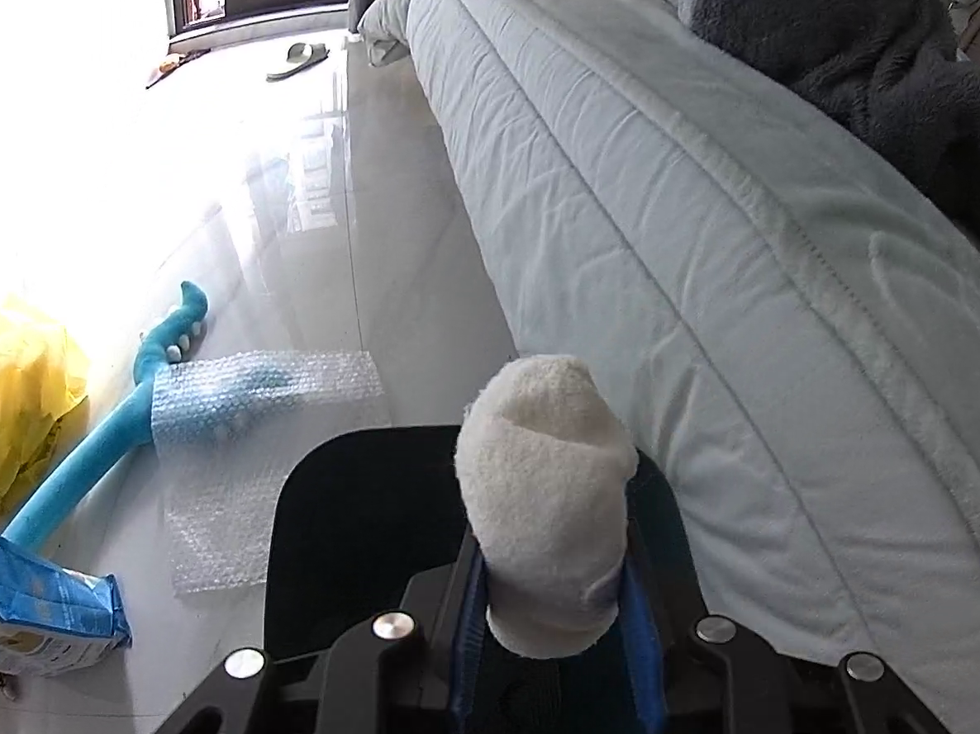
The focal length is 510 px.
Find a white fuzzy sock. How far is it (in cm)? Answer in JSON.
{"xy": [544, 508], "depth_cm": 10.0}
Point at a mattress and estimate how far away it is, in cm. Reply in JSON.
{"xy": [721, 253], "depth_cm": 21.9}
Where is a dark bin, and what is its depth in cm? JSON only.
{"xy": [325, 517], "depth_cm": 25.3}
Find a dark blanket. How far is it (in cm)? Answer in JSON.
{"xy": [871, 38], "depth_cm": 22.1}
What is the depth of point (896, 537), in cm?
14.8
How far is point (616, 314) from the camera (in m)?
0.277
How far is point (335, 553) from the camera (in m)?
0.256
